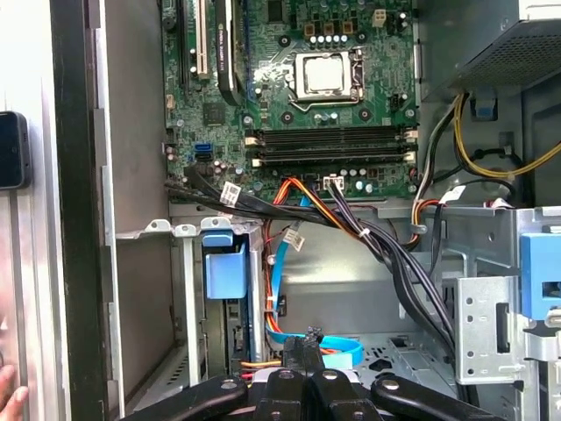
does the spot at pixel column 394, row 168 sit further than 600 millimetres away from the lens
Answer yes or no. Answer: No.
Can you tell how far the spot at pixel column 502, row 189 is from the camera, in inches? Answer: Roughly 13.3 inches.
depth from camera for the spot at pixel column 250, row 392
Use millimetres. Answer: I'd estimate 109 millimetres.
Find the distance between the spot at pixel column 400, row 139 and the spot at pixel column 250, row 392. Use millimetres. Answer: Close to 281 millimetres.
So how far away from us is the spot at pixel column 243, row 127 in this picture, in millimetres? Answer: Depth: 339 millimetres.
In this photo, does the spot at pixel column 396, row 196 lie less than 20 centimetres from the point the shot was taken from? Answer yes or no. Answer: No.
